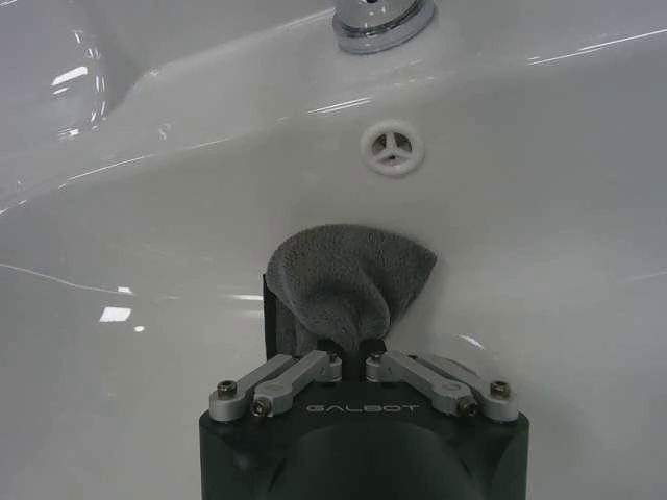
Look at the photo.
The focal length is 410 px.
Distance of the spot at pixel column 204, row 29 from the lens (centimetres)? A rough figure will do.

Approx. 25cm

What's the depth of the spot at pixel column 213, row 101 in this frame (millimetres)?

Approx. 240mm

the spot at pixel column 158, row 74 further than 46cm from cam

No

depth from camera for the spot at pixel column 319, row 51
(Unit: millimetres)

Approx. 221mm

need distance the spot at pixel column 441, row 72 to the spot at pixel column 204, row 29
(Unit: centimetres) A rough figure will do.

Approx. 15cm

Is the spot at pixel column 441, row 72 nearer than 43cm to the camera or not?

Yes

